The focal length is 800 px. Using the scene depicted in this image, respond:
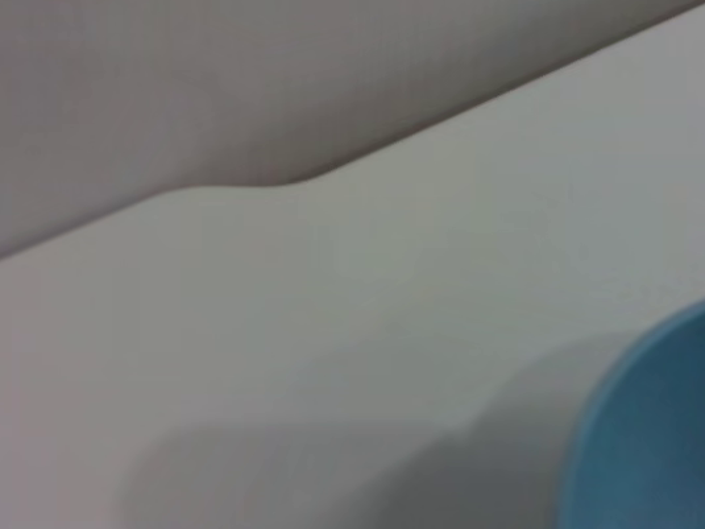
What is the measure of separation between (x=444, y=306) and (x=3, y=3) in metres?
0.170

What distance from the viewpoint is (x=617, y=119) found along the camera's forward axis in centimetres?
33.9

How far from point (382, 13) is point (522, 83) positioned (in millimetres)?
111

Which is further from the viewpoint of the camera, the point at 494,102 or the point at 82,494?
the point at 494,102

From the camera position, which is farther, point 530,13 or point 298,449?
point 530,13

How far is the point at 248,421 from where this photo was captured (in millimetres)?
259

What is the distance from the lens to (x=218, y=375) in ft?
0.883

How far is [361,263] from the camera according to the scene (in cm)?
29.6

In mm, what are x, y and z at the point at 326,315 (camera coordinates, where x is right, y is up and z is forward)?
(-9, -18, 283)

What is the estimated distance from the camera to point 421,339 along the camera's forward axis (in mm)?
277

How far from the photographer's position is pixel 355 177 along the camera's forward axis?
12.66 inches

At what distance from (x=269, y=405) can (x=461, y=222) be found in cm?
10.3

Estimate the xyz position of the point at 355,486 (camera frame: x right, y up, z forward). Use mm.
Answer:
(1, -68, 248)

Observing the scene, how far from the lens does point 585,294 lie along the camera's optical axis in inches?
11.31

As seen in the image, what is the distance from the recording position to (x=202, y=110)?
30.2 centimetres

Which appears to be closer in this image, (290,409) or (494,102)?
(290,409)

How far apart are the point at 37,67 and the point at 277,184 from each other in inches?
4.91
